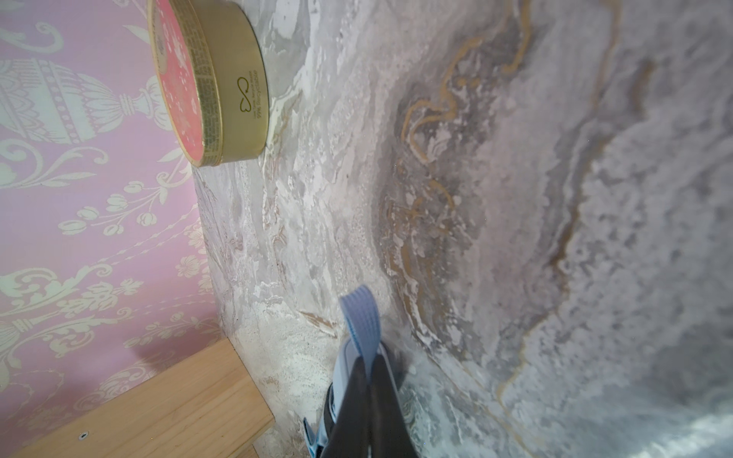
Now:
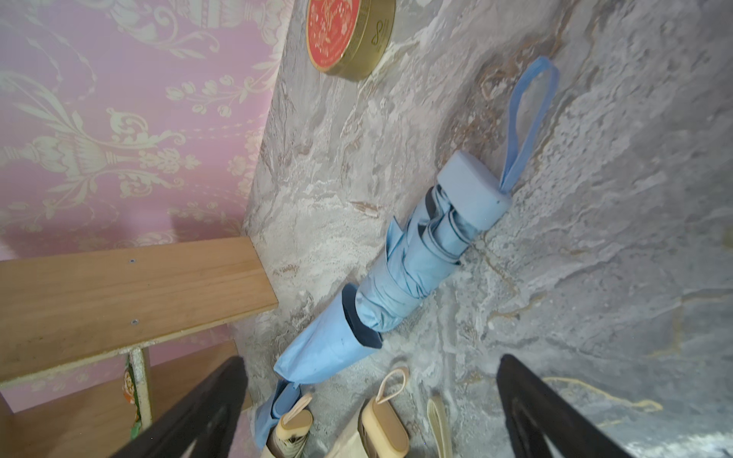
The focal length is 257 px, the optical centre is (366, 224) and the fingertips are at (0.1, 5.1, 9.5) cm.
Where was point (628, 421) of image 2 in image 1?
out of view
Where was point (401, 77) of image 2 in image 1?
[298, 145]
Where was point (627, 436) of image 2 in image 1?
out of view
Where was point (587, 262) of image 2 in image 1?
out of view
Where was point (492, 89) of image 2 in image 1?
[427, 145]
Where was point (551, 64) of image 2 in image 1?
[522, 79]
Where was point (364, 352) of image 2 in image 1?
out of view
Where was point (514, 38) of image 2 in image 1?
[434, 46]
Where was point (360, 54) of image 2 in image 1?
[231, 131]
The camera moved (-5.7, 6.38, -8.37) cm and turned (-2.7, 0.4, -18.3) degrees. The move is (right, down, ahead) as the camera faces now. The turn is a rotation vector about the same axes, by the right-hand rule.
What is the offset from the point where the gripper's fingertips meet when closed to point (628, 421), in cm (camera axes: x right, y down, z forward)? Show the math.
Match in image 1: out of view, so can't triangulate
Estimated depth ≈ 13.7 cm
Right of the camera ≈ 14.1 cm
Down from the camera ≈ 9.8 cm
From the fingertips = (right, down, depth) − fingertips = (14.1, 9.8, 13.7) − (0.1, 5.1, 9.5) = (14.0, 4.7, 4.2) cm
Between the fingers? no
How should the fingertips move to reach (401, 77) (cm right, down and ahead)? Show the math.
Match in image 1: (298, 145)
Lens distortion: small
Corrected for the turn = (298, 145) rotated by (2.7, -0.4, 18.3) degrees = (326, 113)
Disparity in x = 326 − 401 = -75 px
Pixels from centre = 326 − 366 = -40 px
Depth = (focal length × move right − pixels from centre × move ahead) / disparity = (257 × (-5.7) − (-40) × (-8.37)) / (-75) = (-1464.9 − 334.8) / (-75) = -1799.7 / (-75) = 24.0 cm
Right of the camera ≈ 3.3 cm
Down from the camera ≈ -12.8 cm
From the fingertips = (right, down, depth) − fingertips = (3.3, -12.8, 24.0) − (0.1, 5.1, 9.5) = (3.2, -17.9, 14.5) cm
Between the fingers? no
